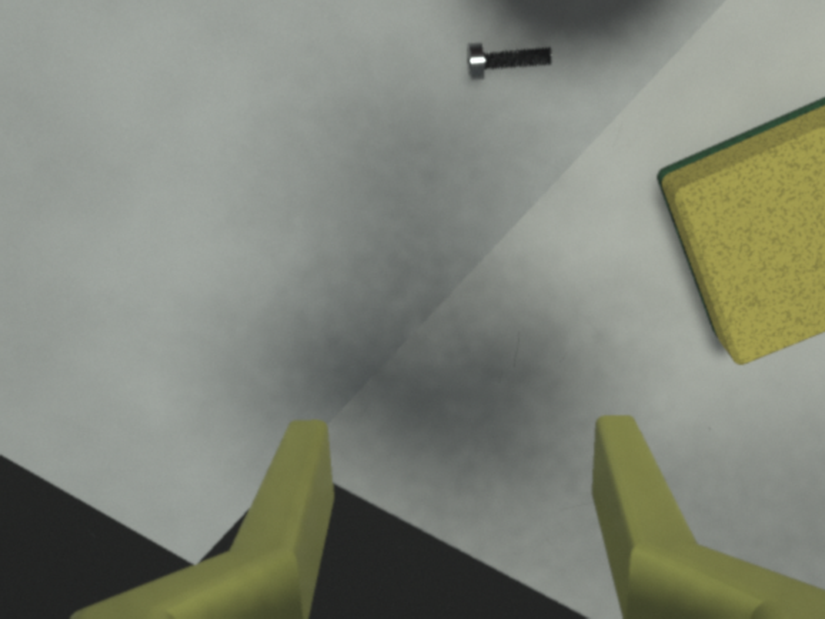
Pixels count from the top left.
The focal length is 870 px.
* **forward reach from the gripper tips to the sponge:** 17 cm
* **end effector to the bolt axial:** 17 cm
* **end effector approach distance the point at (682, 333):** 19 cm
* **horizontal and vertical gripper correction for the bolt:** 1 cm to the right, 3 cm up
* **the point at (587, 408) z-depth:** 33 cm
